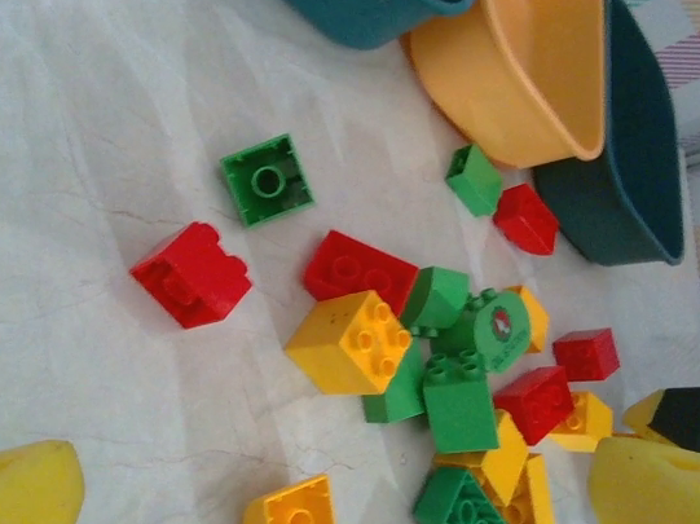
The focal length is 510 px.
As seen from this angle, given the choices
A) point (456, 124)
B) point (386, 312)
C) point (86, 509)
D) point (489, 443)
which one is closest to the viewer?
point (86, 509)

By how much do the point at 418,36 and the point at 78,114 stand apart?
0.220 metres

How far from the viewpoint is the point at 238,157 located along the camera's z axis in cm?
21.2

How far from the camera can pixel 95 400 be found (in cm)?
16.9

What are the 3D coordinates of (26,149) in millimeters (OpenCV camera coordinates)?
(-112, -39, 171)

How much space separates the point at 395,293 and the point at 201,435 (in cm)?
10.6

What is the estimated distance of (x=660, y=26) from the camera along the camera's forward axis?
0.652 metres

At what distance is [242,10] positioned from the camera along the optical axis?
25.1 centimetres

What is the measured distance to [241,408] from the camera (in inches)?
8.12

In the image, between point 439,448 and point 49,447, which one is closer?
point 49,447

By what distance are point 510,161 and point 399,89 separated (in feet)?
0.330

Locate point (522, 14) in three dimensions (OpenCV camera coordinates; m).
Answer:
(0.156, -0.224, 0.470)

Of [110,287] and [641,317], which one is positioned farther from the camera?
[641,317]

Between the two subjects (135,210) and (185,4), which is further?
(185,4)

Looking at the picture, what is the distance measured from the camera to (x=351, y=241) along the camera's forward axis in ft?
0.817

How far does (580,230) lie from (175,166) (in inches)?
13.56

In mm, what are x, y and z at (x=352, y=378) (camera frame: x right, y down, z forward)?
(1, 49, 213)

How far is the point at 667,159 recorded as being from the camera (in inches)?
20.40

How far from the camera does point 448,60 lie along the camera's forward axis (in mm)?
313

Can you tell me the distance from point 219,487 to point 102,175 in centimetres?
12.7

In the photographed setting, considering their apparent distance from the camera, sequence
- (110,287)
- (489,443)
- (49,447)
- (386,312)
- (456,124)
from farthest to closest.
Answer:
1. (456,124)
2. (489,443)
3. (386,312)
4. (110,287)
5. (49,447)

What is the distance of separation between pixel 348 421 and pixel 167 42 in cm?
19.1

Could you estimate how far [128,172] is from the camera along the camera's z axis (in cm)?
19.4
